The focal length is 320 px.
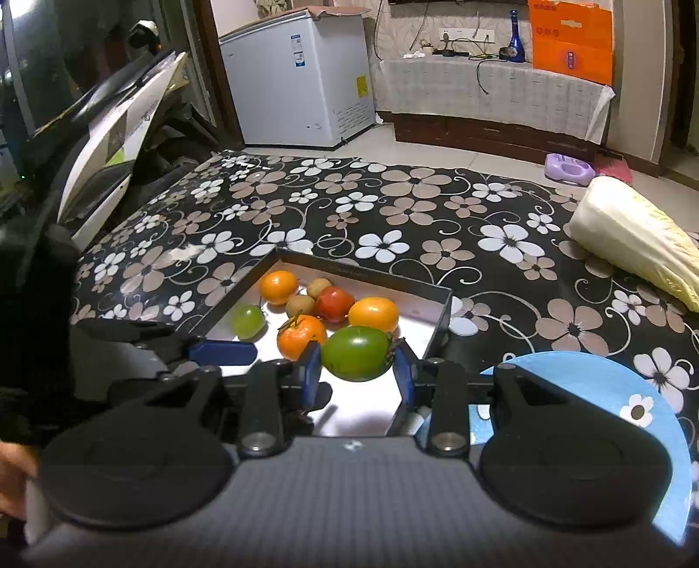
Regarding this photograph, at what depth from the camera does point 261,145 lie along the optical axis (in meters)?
2.11

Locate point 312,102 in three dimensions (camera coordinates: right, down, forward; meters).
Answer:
(-0.244, -0.949, 1.670)

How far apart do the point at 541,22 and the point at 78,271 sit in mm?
1825

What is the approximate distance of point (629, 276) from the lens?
0.845 feet

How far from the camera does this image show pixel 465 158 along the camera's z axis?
60.84 inches

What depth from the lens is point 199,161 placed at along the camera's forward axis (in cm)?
128.8

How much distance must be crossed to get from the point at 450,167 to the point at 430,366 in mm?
1552

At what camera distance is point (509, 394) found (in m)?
0.07

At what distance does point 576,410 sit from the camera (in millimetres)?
56

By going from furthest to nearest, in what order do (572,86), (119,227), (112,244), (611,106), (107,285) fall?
(611,106)
(572,86)
(119,227)
(112,244)
(107,285)

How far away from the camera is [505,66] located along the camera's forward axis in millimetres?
1200

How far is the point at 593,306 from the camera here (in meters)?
0.24

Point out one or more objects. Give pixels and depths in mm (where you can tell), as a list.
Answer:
- green tomato (355, 352): 129 mm
- white freezer (301, 83): 1611 mm
- tray (441, 315)
- blue plate (612, 393): 159 mm

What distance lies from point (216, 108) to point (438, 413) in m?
2.50

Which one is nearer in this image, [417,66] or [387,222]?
[387,222]

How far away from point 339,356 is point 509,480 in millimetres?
95

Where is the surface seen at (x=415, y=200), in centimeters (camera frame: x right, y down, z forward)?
(8.0, -8.9, 41.7)

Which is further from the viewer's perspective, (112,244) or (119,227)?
(119,227)
